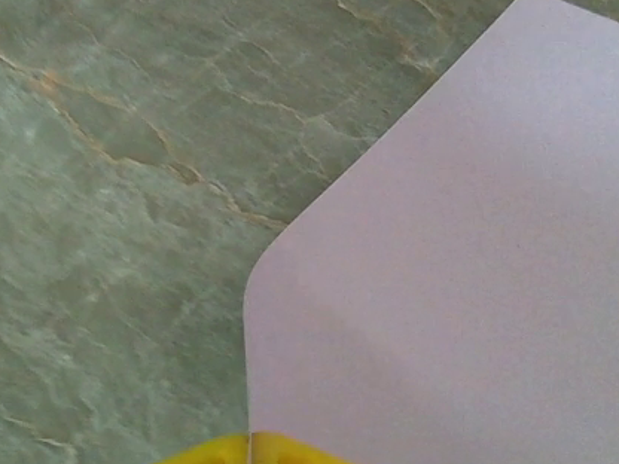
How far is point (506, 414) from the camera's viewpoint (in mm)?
134

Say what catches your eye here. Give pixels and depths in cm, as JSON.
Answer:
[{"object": "paper", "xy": [517, 265], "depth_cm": 15.1}]

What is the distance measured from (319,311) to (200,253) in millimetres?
36

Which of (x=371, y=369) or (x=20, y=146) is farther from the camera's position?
(x=20, y=146)

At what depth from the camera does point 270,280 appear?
0.151 meters

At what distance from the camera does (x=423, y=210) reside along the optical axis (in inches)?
6.28

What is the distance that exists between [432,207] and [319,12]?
0.083m

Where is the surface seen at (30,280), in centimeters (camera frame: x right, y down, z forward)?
(-7.7, 1.3, 15.4)

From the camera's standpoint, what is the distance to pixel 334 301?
5.81 inches

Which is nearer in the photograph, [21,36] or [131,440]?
[131,440]

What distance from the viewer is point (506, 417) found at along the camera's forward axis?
13.3cm

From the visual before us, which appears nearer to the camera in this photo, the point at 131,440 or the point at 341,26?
the point at 131,440

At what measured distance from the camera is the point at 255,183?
166 millimetres

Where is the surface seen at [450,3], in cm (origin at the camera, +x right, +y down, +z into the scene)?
(4.6, -7.5, 19.7)

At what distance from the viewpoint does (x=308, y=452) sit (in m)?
0.082

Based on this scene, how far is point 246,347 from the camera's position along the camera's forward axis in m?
0.143

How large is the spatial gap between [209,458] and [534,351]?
90 millimetres

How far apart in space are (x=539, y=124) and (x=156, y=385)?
0.127m
